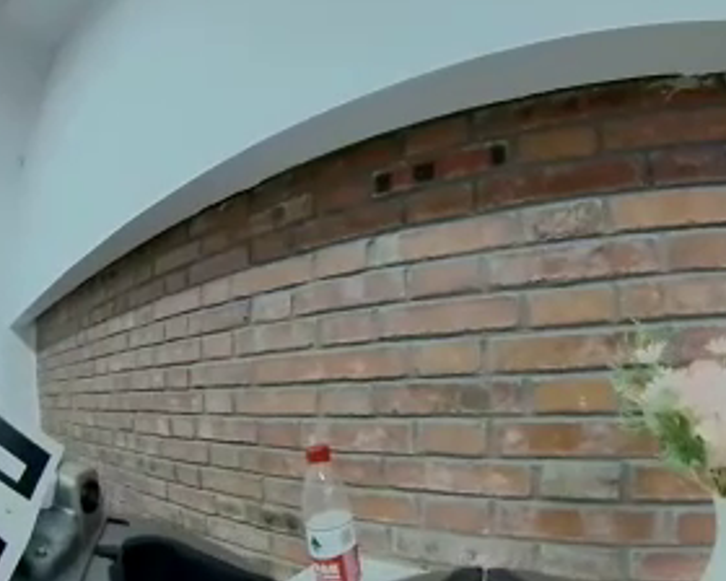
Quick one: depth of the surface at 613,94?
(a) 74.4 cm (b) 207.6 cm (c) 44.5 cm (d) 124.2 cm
(c) 44.5 cm
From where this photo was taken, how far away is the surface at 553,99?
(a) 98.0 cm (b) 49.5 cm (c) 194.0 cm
(b) 49.5 cm
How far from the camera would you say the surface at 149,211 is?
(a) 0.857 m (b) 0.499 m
(a) 0.857 m
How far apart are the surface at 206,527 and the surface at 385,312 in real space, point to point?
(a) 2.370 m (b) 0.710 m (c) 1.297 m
(b) 0.710 m
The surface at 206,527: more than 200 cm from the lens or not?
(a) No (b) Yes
(a) No
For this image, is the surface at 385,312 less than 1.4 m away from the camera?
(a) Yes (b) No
(a) Yes
